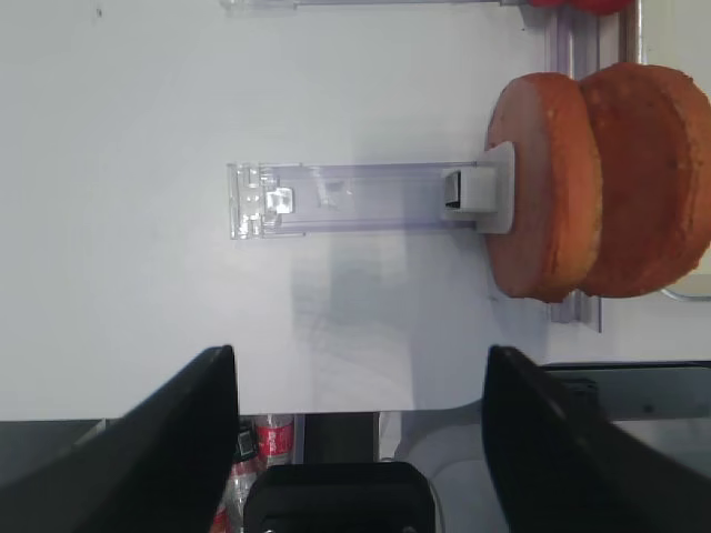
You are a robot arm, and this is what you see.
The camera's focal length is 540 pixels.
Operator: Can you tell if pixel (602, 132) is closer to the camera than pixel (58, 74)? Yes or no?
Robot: Yes.
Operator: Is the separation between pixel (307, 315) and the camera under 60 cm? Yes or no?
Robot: Yes.
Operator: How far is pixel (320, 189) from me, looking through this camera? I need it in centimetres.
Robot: Approx. 28.0 cm.
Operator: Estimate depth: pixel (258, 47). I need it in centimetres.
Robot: Approx. 27.6 cm.
